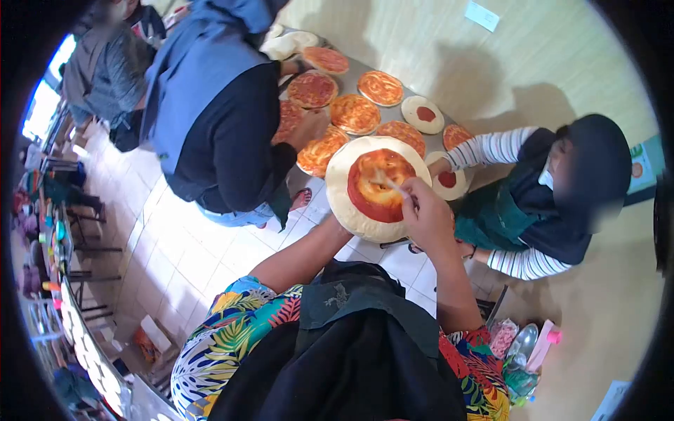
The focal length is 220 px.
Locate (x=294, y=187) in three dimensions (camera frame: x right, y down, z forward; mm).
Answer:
(-315, -226, 1416)

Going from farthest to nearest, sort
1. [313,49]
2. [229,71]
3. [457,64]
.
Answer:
1. [313,49]
2. [457,64]
3. [229,71]

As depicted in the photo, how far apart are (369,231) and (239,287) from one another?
241 mm

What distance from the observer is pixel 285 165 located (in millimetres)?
447

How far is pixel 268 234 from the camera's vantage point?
1366 mm

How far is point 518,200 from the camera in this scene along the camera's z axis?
0.440 meters

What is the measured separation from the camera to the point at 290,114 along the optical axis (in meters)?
0.729

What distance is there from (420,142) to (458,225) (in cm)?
42.1

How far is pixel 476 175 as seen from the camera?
0.851 metres

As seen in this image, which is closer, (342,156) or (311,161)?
(342,156)

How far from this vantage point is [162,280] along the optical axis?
3.799 feet

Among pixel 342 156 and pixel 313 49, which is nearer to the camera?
pixel 342 156

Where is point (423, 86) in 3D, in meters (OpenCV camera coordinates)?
(0.356, -0.584, 0.747)

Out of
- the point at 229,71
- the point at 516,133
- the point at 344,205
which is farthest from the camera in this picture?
the point at 516,133

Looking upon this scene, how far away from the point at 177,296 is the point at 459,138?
1.996 metres

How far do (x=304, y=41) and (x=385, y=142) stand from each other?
834mm

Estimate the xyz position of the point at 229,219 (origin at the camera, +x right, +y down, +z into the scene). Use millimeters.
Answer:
(-314, -7, 549)

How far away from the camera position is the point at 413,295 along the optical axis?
1380mm

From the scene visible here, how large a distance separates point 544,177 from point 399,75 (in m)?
0.761

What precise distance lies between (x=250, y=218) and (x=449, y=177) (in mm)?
727

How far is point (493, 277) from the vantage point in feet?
4.731

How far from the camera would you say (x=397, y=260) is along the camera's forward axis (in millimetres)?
1388

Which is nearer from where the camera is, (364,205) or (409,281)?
(364,205)
